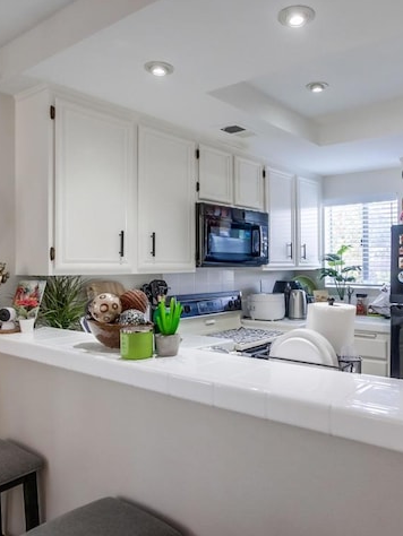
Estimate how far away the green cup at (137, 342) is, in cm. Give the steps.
Endpoints: (137, 325), (137, 360)
Physical size ≈ 11.4 cm
Size in the image = 360 - 325 = 35 px
Focal length ≈ 440 px
Distance = focal length · physical size / size in the image = 440 · 11.4 / 35 = 143.3 cm
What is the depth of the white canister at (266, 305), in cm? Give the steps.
Endpoints: (247, 307), (285, 307)
Physical size ≈ 32.8 cm
Size in the image = 285 - 247 = 38 px
Distance = focal length · physical size / size in the image = 440 · 32.8 / 38 = 379.8 cm
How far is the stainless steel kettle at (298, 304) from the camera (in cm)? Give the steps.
Endpoints: (298, 289), (297, 319)
Physical size ≈ 27.3 cm
Size in the image = √((298 - 297)² + (319 - 289)²) = 30 px
Distance = focal length · physical size / size in the image = 440 · 27.3 / 30 = 400.4 cm
